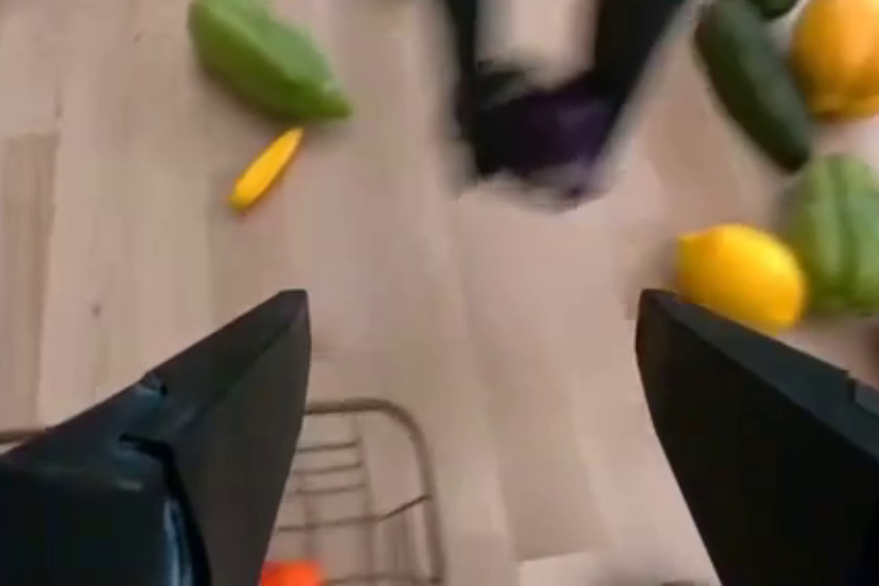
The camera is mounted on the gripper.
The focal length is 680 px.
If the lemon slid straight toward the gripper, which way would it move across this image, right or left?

left

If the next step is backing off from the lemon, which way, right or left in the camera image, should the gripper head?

left

